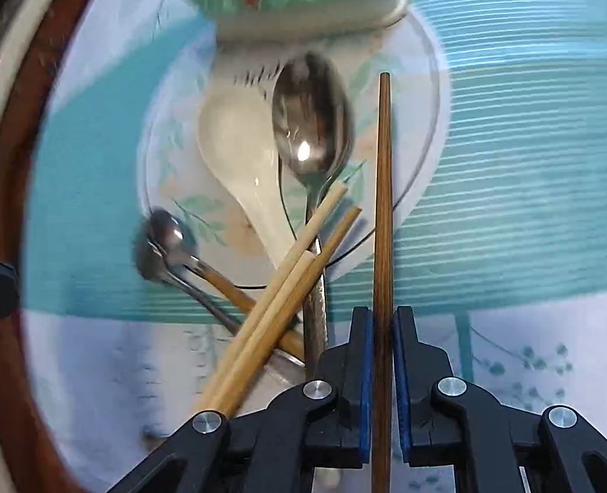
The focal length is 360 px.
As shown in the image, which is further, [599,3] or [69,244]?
[69,244]

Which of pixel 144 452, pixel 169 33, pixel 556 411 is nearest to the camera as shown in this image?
pixel 556 411

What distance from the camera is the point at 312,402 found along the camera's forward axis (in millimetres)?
75

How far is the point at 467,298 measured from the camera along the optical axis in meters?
0.122

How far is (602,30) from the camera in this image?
0.102 m

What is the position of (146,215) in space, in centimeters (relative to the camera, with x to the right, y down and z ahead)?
(-9.6, -1.8, 20.1)

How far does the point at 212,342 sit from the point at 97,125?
210 millimetres

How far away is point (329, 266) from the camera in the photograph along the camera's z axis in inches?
5.73

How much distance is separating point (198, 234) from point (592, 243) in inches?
7.05

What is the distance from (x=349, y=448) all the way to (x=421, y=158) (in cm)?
11.2

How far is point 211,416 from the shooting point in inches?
2.85

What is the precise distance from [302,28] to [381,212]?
0.101 m

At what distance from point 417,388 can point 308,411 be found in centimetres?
2.6

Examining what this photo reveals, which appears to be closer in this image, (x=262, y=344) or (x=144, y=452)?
(x=262, y=344)

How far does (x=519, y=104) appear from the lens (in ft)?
0.392

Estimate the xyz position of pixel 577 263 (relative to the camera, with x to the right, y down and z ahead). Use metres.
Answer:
(0.100, 0.008, 0.105)

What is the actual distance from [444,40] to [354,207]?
90mm

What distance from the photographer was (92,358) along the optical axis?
0.717ft

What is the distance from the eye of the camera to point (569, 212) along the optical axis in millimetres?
108

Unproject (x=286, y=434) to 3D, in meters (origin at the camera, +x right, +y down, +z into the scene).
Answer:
(-0.005, 0.038, 0.066)

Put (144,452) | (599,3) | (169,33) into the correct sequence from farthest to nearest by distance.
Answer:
(169,33)
(144,452)
(599,3)

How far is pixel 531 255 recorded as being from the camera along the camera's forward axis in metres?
0.113

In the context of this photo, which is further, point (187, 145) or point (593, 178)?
point (187, 145)
